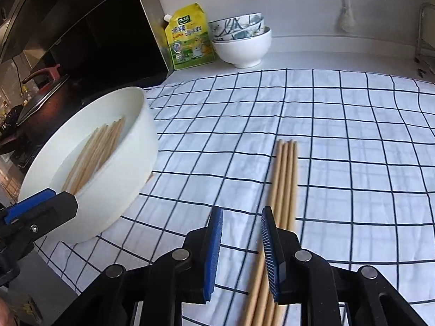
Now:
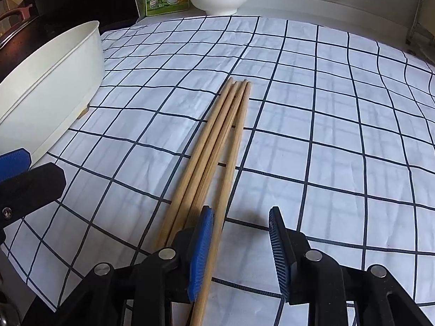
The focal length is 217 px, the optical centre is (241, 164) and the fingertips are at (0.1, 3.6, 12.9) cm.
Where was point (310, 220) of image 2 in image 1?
[357, 250]
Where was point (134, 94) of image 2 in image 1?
[196, 160]
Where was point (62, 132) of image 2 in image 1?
[134, 197]
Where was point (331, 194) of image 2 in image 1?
[371, 228]
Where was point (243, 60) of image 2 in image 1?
[284, 119]
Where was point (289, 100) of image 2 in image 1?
[330, 154]
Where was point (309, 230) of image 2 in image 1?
[357, 257]
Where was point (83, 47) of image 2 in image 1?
[141, 120]
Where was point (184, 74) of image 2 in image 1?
[237, 138]
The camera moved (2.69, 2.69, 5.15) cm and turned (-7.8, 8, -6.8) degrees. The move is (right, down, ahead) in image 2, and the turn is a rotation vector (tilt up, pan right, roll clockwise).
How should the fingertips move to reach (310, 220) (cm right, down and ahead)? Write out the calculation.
Match in image 1: (357, 250)
Lens distortion: too large to triangulate
Depth ≈ 13.1 cm
Right of the camera ≈ 4.4 cm
Down from the camera ≈ 3.6 cm
From the fingertips = (right, down, depth) - fingertips = (4.4, 3.6, 13.1) - (0.1, 3.6, 12.9) = (4.3, 0.0, 0.2) cm
Would closing now pinch that exact spot? maybe
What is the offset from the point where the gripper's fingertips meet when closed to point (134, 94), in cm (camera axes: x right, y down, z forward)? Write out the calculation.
Match in image 1: (196, 160)
Lens distortion: too large to triangulate
Depth ≈ 21.5 cm
Right of the camera ≈ -12.0 cm
Down from the camera ≈ -8.0 cm
From the fingertips = (right, down, depth) - fingertips = (-12.0, -8.0, 21.5) - (0.1, 3.6, 12.9) = (-12.1, -11.6, 8.6) cm
Would closing now pinch that exact spot? no
